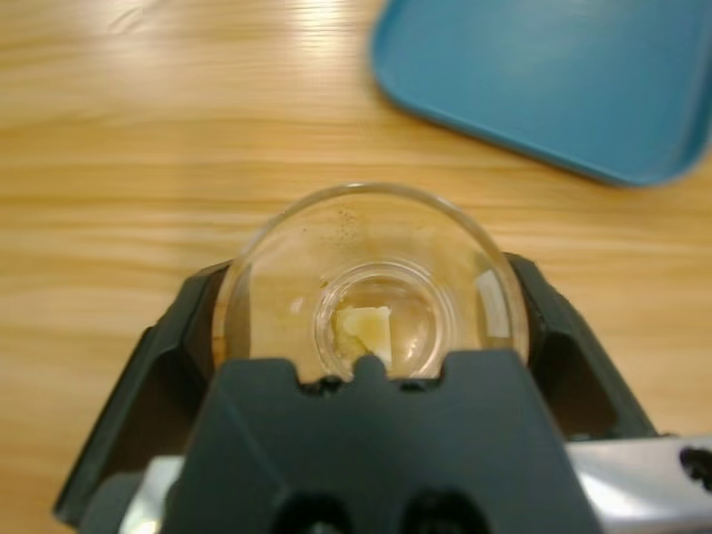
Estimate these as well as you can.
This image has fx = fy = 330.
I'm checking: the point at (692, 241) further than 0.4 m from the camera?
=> No.
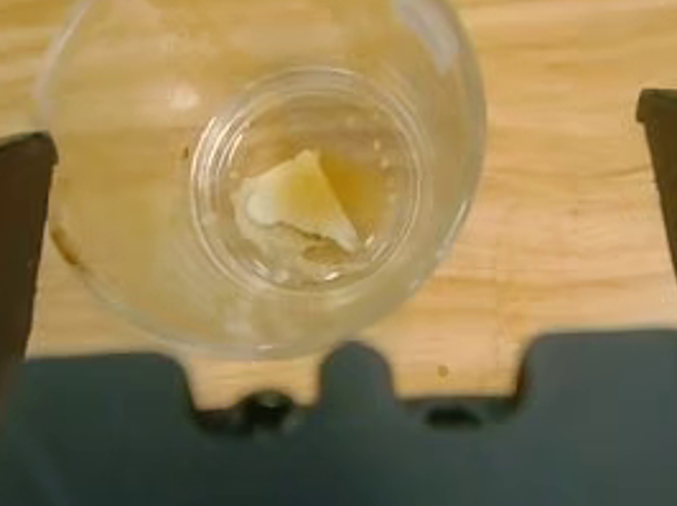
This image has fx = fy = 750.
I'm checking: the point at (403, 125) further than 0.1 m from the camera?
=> Yes.
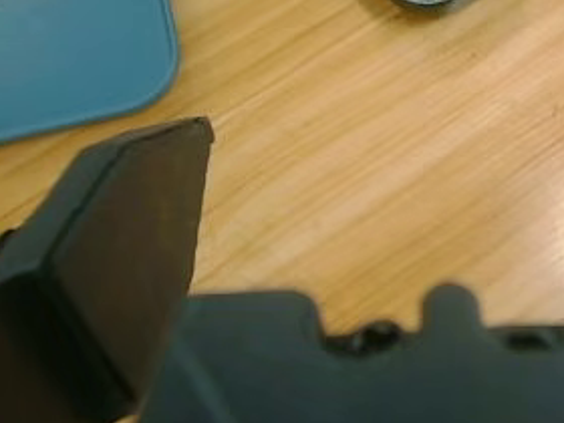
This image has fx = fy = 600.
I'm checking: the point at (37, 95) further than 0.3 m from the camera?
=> Yes.
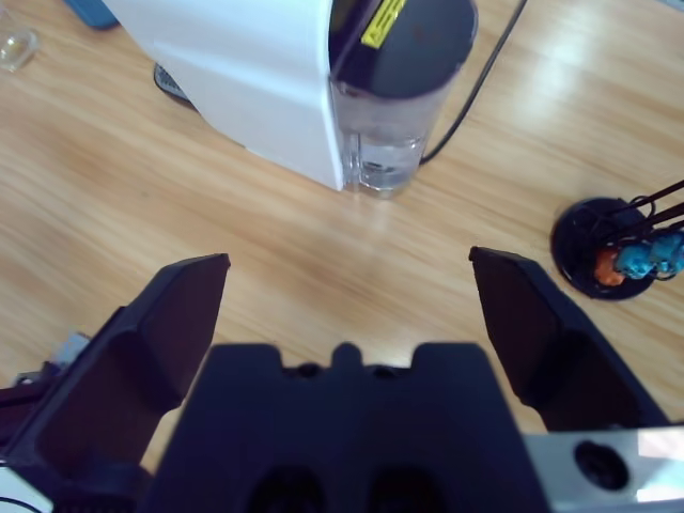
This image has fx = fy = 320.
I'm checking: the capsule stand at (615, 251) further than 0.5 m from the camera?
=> No.
